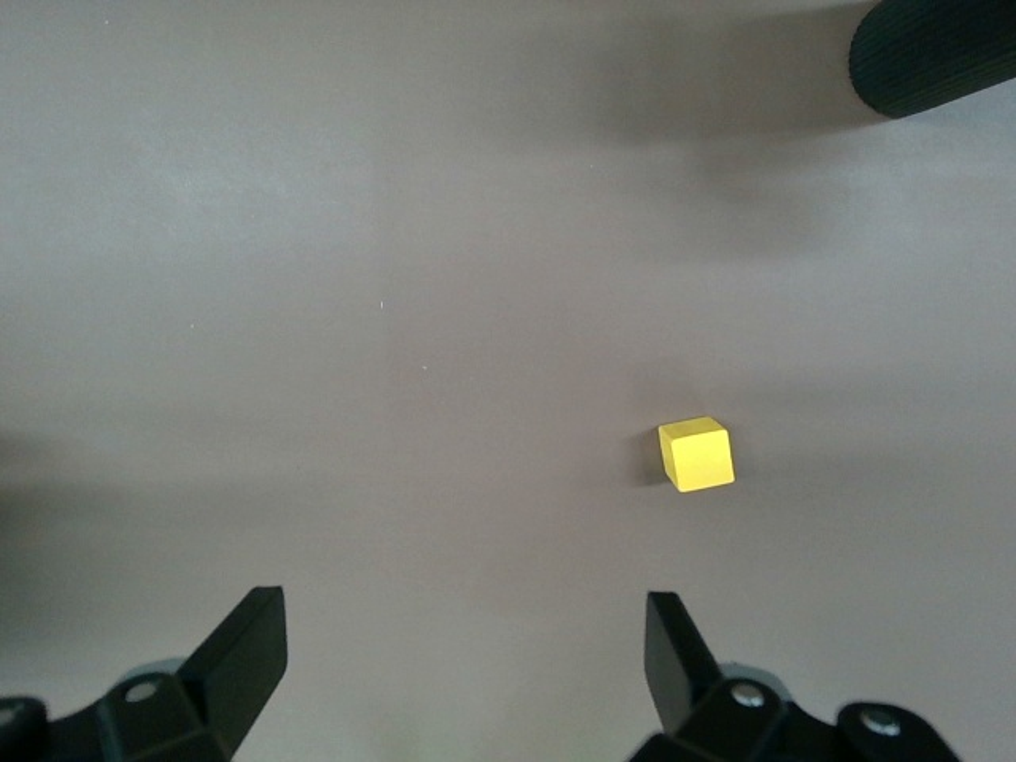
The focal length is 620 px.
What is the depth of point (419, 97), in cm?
51.6
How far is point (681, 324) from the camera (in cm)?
55.2
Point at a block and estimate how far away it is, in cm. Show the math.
Pixel: (696, 445)
Opposite edges: (690, 419), (703, 488)
Apparent size = √((703 − 690)² + (488 − 419)²) = 70 px
True size ≈ 6.2 cm
Depth = focal length × true size ÷ apparent size = 620 × 6.2 ÷ 70 = 54.9 cm
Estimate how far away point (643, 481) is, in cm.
58.2
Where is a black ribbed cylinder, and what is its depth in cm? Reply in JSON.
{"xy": [923, 54], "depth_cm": 41.4}
